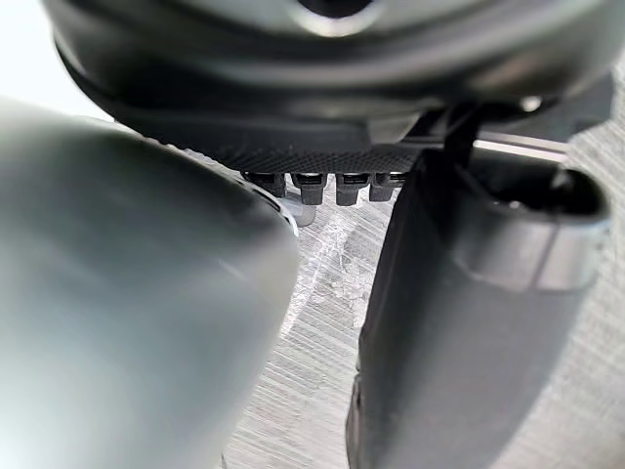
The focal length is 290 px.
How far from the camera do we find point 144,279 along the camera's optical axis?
0.085 m

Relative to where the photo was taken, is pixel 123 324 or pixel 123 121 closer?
pixel 123 121

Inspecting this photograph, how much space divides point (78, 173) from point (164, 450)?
3.57 inches

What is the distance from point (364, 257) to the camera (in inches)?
24.99

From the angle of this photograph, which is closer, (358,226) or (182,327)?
(182,327)

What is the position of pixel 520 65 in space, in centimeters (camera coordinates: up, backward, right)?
(2.4, -3.8, 2.6)

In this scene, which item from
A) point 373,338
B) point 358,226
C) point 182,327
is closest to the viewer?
point 373,338

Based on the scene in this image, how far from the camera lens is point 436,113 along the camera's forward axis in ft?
0.155

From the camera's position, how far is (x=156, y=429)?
3.23 inches

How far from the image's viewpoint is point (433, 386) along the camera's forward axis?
0.051m

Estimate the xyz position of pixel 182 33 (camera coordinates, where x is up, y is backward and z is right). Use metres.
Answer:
(0.029, -0.038, -0.019)

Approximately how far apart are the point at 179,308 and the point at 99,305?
20 millimetres

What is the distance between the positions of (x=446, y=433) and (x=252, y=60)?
0.231 ft

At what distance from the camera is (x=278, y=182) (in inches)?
4.96

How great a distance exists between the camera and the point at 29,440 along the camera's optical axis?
0.064 meters

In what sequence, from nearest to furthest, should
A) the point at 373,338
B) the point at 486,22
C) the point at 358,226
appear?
the point at 486,22, the point at 373,338, the point at 358,226

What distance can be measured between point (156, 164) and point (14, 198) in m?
0.041

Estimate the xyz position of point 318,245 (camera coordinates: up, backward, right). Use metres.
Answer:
(0.008, -0.622, -0.016)

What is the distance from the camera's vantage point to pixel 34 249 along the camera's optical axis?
0.252 ft

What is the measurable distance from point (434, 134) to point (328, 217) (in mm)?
553

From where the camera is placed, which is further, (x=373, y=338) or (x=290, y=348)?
(x=290, y=348)

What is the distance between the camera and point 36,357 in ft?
0.222

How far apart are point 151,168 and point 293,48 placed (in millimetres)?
89
